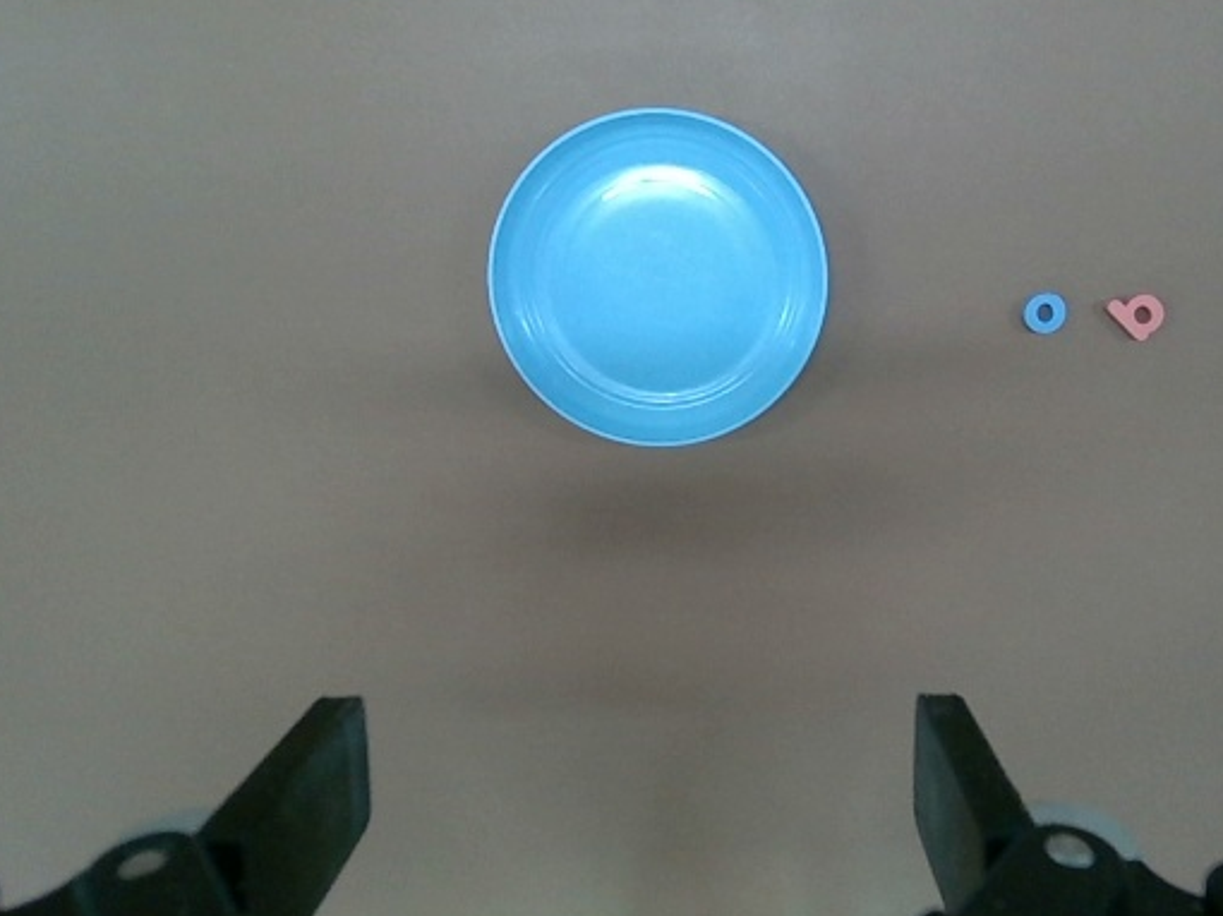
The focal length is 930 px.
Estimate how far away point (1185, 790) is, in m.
0.63
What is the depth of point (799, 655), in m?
0.61
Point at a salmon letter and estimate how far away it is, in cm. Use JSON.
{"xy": [1135, 315], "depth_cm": 56.3}
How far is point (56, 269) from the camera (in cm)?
56.5
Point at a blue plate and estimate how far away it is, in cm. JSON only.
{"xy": [658, 276], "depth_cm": 55.8}
